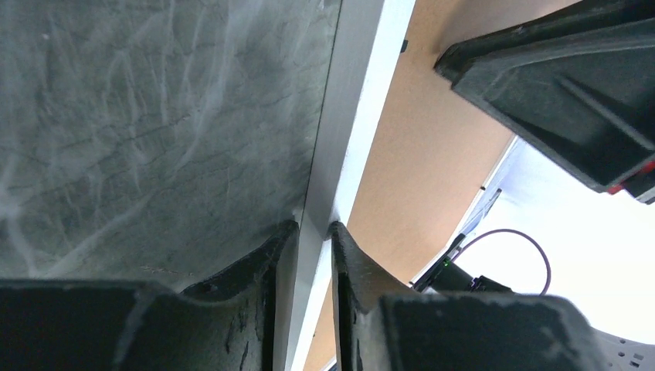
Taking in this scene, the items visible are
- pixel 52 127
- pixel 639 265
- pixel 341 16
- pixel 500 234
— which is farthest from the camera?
pixel 500 234

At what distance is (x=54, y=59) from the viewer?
57 millimetres

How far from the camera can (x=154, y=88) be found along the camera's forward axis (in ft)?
0.23

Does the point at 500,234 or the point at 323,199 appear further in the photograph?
the point at 500,234

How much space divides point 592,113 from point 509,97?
0.04 metres

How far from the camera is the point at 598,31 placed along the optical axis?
11.4cm

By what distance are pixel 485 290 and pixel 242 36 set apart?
609 mm

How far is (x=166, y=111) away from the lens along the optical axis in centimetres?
7.7

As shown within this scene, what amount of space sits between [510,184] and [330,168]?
29.76 inches

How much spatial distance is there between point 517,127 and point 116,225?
0.14 metres

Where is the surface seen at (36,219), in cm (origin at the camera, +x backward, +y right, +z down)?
(-6.9, -6.1, 0.7)

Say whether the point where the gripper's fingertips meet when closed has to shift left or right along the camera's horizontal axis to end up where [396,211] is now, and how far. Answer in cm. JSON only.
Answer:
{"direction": "right", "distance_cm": 5.4}

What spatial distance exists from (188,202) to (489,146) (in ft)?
0.99

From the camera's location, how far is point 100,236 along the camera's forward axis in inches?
3.26

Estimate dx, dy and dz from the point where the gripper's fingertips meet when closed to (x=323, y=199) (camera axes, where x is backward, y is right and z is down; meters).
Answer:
(0.012, 0.005, -0.012)

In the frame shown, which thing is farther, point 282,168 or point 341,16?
point 282,168

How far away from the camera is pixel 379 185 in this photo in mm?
182

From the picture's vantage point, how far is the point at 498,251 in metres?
0.84

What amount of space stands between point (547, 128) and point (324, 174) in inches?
3.71

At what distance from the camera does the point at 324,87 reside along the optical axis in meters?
0.11

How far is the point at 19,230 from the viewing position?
6.8 centimetres

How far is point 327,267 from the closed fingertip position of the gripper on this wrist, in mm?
33

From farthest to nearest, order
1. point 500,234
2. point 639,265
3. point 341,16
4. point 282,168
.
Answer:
point 500,234 → point 639,265 → point 282,168 → point 341,16

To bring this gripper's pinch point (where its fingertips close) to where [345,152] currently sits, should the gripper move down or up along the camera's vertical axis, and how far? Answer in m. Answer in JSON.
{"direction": "up", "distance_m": 0.030}

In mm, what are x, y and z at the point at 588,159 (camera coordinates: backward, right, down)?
(-139, 111, -12)

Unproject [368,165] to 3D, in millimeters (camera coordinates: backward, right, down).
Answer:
(-158, 20, -10)

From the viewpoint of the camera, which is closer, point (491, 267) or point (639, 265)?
point (639, 265)
